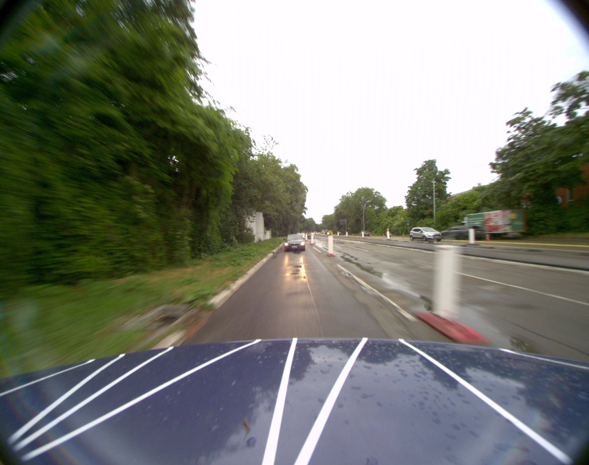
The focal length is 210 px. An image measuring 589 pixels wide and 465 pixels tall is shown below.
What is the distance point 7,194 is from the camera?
3817mm

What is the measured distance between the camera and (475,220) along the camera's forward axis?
23358 mm

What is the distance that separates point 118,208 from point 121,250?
3.96ft

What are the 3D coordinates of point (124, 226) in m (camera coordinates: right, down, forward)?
(-4.96, -0.26, 6.01)

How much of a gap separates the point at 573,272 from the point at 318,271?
8898 millimetres

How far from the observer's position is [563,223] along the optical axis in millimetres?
18754

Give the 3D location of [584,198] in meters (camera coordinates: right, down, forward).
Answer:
(25.74, -3.20, 18.42)

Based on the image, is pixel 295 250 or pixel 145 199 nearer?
pixel 145 199

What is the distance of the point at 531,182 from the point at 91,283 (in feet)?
104

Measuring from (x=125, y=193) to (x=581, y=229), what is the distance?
3164 cm

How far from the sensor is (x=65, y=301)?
4371 mm

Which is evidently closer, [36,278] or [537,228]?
[36,278]

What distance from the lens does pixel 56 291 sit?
199 inches

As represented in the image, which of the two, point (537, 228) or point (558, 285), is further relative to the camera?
point (537, 228)

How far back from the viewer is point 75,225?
5.11 m

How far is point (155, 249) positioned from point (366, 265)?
8.95 meters

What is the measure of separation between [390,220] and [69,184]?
57.3m

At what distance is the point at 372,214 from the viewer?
237ft

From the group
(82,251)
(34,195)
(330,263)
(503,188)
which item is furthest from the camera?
(503,188)

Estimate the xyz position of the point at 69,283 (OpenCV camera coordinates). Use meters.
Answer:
(-5.54, 1.18, 5.07)

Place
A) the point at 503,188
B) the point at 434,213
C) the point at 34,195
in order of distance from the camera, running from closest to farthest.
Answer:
the point at 34,195 < the point at 503,188 < the point at 434,213

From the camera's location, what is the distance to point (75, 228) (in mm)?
5124

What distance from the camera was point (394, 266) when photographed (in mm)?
9910
